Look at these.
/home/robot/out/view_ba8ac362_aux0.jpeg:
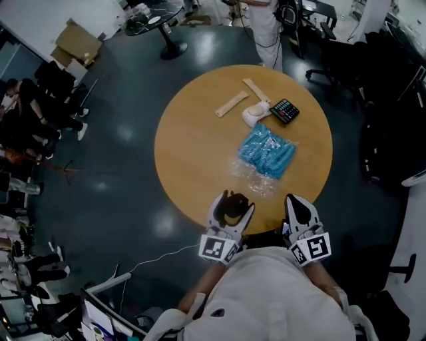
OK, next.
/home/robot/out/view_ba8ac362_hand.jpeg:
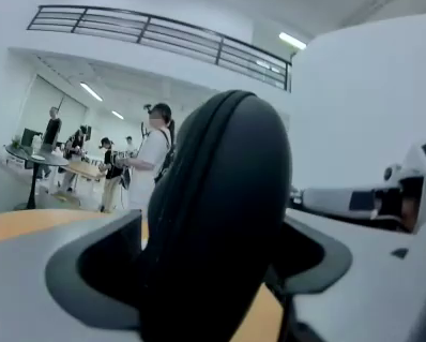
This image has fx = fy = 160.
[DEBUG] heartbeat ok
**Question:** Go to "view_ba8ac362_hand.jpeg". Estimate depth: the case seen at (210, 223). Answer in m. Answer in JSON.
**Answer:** {"answer_m": 0.09}

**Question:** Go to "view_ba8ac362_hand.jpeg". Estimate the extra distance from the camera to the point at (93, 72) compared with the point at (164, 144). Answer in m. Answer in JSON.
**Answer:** {"answer_m": 1.22}

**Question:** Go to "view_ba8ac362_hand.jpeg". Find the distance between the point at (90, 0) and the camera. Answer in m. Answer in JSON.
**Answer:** {"answer_m": 1.66}

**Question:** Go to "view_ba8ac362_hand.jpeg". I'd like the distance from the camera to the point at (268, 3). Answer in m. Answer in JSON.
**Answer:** {"answer_m": 2.36}

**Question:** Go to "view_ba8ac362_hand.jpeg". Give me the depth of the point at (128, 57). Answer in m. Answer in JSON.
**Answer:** {"answer_m": 1.94}

